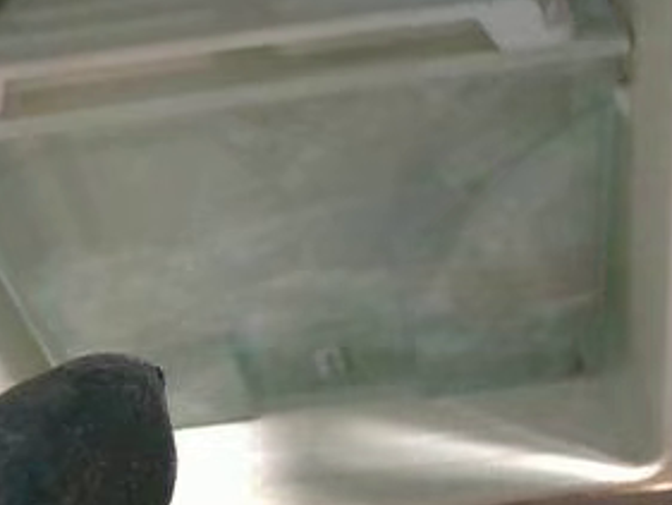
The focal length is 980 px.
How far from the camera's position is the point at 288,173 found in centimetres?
52.4

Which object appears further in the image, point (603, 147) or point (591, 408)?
point (591, 408)

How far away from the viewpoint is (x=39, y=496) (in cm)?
7.0

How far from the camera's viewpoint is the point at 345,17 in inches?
19.10

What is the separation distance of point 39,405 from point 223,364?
0.53m

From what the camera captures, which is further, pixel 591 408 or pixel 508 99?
pixel 591 408

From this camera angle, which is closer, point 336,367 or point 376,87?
point 376,87

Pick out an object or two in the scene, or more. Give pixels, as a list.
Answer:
- clear crisper drawer (295, 240)

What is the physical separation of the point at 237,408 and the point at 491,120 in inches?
9.80

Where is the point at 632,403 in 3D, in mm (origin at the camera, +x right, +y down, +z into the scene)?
(176, 90, 559)

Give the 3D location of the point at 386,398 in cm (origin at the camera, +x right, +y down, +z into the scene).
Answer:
(3.2, 9.3, 60.9)

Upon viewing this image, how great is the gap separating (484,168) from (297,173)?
99 millimetres

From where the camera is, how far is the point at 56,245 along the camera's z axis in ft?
1.81

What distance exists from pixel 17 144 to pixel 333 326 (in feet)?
0.66

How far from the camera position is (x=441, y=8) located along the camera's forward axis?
474 mm

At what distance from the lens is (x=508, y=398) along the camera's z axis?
59.4cm

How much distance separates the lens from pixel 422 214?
1.759 ft

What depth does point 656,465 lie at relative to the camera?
0.53 meters
